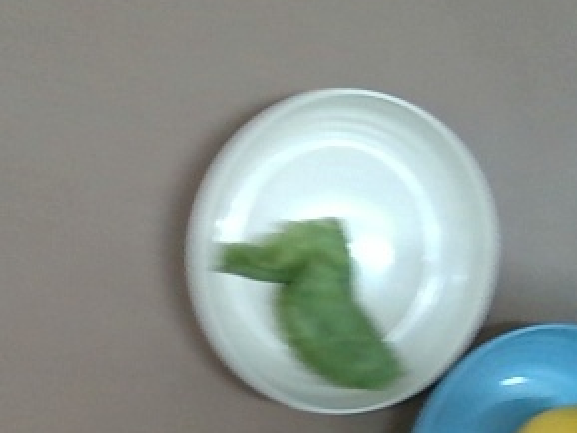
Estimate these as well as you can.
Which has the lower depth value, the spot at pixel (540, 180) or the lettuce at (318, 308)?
lettuce at (318, 308)
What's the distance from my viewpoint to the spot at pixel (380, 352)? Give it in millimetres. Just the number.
490
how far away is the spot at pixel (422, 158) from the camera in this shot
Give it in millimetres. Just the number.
519
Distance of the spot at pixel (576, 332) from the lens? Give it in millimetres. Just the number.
540
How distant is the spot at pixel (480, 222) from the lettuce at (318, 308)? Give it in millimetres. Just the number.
124
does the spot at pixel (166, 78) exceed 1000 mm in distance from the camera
No.
